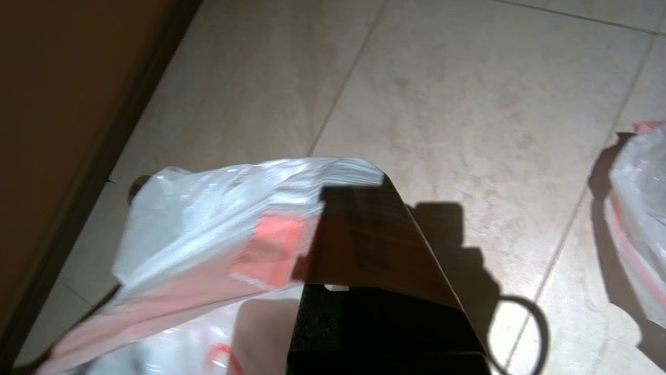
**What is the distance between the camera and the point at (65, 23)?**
Around 47.7 centimetres.

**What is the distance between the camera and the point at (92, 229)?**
Around 59.0 centimetres.

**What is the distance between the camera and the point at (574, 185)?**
Around 40.0 centimetres.

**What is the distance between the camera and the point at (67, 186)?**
Around 56.2 centimetres.

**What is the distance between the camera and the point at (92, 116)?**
Around 55.3 centimetres.

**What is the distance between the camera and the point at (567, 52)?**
Around 43.4 centimetres.

